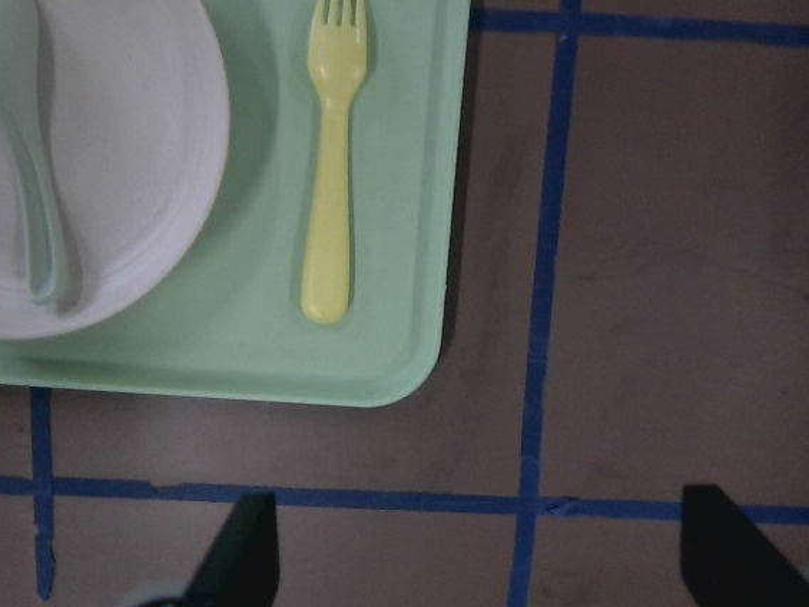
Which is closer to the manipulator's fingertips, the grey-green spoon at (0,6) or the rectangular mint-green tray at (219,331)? the rectangular mint-green tray
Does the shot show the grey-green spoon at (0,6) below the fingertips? no
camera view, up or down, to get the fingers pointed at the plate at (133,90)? up
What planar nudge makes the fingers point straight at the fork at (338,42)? left by 5.1 cm, then up by 14.1 cm
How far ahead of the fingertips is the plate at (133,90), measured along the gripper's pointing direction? 15.0 cm
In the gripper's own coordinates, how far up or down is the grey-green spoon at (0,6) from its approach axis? up by 15.7 cm
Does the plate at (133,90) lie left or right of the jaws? left
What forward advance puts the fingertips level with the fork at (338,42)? 14.7 cm
